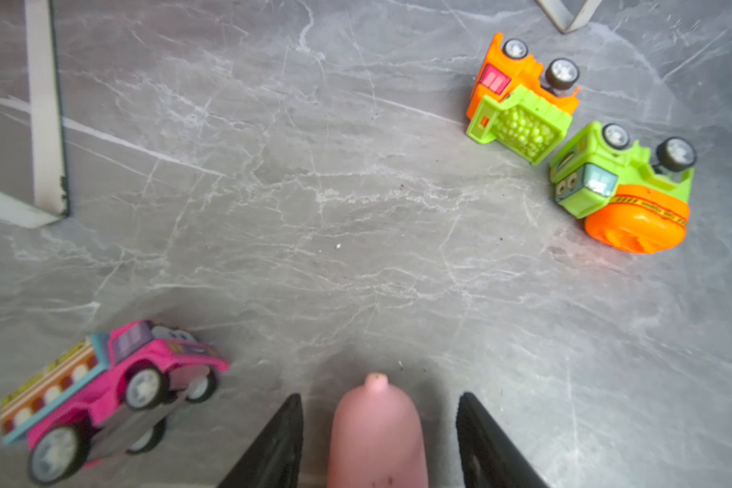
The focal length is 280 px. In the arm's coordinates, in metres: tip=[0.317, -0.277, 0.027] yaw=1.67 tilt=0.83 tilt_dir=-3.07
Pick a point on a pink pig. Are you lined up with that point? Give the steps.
Pink pig: at (377, 447)
Spot straight below the gripper: (379, 411)
Error right in the picture ≈ -0.001 m
Error up in the picture ≈ -0.007 m
Picture right, in the arm's axes = (cos(yaw), sin(yaw)) = (cos(1.67), sin(1.67)) = (-0.099, 0.995)
Picture up, in the arm's axes = (-sin(yaw), cos(yaw)) = (-0.995, -0.099)
Move = error right × picture right + error up × picture up = -0.001 × (-0.099, 0.995) + (-0.007) × (-0.995, -0.099) = (0.007, 0.000) m
New position = tip + move = (0.317, -0.277) + (0.007, 0.000) = (0.324, -0.277) m
Length of the move = √(0.007² + 0.000²) = 0.007 m
Lined up (within 0.02 m)? 0.007 < 0.02, so yes
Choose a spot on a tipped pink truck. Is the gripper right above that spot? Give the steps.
Tipped pink truck: at (114, 394)
Spot straight below the gripper: (379, 411)
Error right in the picture ≈ -0.075 m
Error up in the picture ≈ 0.007 m
Picture right, in the arm's axes = (cos(yaw), sin(yaw)) = (cos(1.67), sin(1.67)) = (-0.099, 0.995)
Picture up, in the arm's axes = (-sin(yaw), cos(yaw)) = (-0.995, -0.099)
Move = error right × picture right + error up × picture up = -0.075 × (-0.099, 0.995) + 0.007 × (-0.995, -0.099) = (0.000, -0.075) m
New position = tip + move = (0.317, -0.277) + (0.000, -0.075) = (0.317, -0.352) m
Length of the move = √(0.000² + (-0.075)²) = 0.075 m
Lined up (within 0.02 m)? 0.075 ≥ 0.02, so no
